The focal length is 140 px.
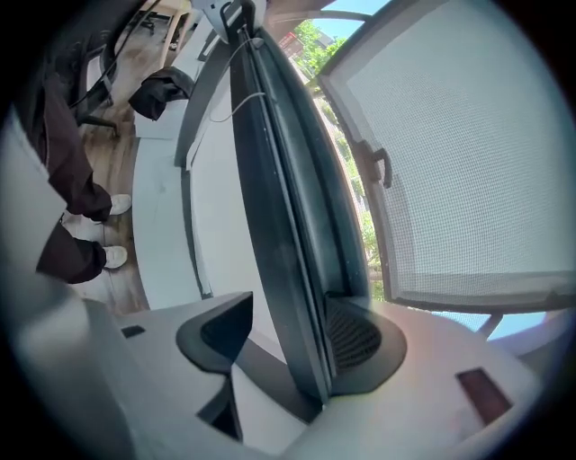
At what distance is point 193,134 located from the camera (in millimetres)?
533

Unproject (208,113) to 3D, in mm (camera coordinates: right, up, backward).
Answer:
(-350, 497, -440)

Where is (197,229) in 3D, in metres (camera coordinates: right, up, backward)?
(-0.551, -0.014, -0.738)

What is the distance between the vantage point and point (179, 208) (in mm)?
696

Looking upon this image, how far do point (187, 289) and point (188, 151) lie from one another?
805mm

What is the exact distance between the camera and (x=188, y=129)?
19.99 inches

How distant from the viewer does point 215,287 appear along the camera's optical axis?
26.02 inches

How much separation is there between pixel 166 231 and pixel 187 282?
32.2 cm

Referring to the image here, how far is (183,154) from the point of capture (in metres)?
0.632

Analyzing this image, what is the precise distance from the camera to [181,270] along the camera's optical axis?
2.121 feet

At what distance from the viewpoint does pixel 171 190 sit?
26.44 inches

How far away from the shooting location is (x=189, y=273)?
67.3 centimetres

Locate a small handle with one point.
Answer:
(381,167)
